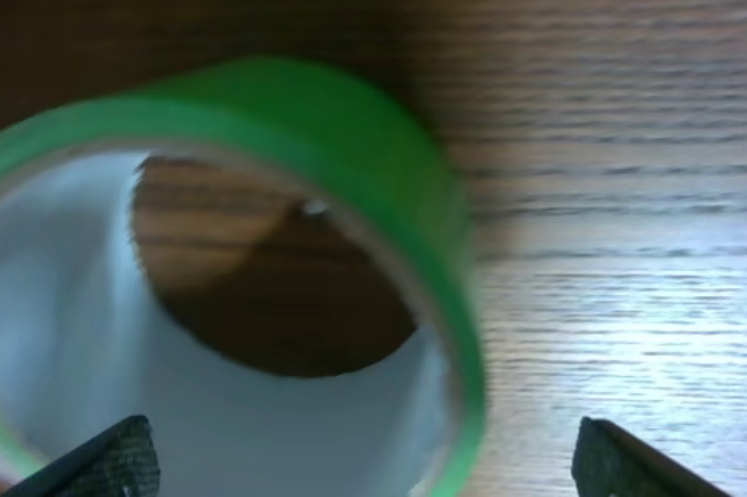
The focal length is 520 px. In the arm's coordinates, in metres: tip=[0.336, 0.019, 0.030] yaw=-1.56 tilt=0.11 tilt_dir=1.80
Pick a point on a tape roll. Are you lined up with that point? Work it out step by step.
Tape roll: pixel (305, 459)
Where the gripper would land: (388, 319)
Gap right in the image ≈ -0.016 m
Gap up in the image ≈ -0.021 m
Image right, in the arm's axes = (cos(yaw), sin(yaw)) = (cos(-1.56), sin(-1.56)) = (0.011, -1.000)
Image up, in the arm's axes = (-sin(yaw), cos(yaw)) = (1.000, 0.011)
Move = gap right × image right + gap up × image up = -0.016 × (0.011, -1.000) + (-0.021) × (1.000, 0.011) = (-0.021, 0.016) m
Goal = tip + move = (0.336, 0.019) + (-0.021, 0.016) = (0.315, 0.035) m
Length of the move = √((-0.021)² + 0.016²) = 0.026 m
Lined up (within 0.02 m)? 0.026 ≥ 0.02, so no
